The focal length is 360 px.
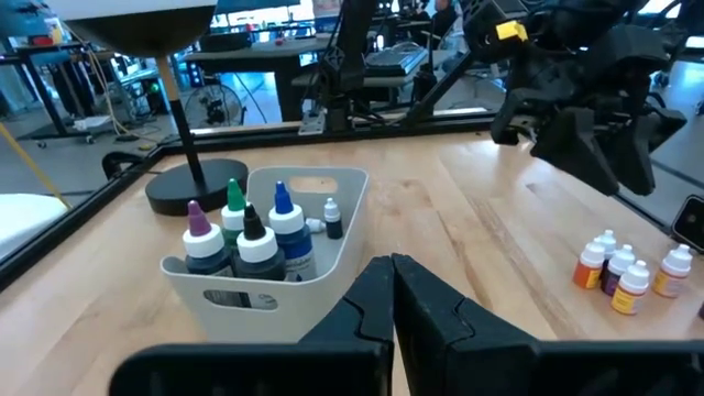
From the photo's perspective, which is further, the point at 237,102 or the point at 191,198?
the point at 237,102

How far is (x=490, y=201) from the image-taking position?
1.564 feet

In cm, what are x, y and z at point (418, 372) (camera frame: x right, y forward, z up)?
(1.4, 7.7, -3.7)

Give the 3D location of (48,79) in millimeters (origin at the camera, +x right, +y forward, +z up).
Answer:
(-3090, 3564, 1236)

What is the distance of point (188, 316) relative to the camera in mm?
329

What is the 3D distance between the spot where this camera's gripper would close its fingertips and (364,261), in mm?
276

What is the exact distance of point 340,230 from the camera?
0.410 m

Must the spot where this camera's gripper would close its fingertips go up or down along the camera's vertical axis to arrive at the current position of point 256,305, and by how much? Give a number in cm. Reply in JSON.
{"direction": "down", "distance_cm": 5.7}

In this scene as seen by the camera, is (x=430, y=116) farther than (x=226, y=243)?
Yes

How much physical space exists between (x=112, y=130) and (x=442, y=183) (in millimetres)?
4201

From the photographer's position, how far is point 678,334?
0.275 m

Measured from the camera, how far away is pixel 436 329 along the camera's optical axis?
0.065 meters

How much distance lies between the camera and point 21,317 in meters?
0.343

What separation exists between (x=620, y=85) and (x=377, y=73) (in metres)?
0.709

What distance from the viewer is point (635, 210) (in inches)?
17.04

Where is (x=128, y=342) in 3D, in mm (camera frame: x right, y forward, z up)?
(-196, 305, -122)

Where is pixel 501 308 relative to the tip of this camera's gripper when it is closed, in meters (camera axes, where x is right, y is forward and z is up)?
(0.118, 0.202, -0.074)

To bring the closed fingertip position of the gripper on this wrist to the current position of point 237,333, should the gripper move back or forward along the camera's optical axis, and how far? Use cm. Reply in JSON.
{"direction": "forward", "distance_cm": 16.9}

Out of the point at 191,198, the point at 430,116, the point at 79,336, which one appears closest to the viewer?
the point at 79,336

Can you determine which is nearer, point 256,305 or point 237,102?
point 256,305

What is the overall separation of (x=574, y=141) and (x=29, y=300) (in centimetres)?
55.3

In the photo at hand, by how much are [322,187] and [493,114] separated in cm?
50.3

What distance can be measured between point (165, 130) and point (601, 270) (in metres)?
3.811

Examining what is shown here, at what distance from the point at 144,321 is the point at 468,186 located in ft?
1.409

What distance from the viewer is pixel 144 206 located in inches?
20.95

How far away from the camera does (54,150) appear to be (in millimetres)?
3383

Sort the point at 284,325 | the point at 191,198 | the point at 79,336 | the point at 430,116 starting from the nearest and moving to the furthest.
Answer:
the point at 284,325
the point at 79,336
the point at 191,198
the point at 430,116
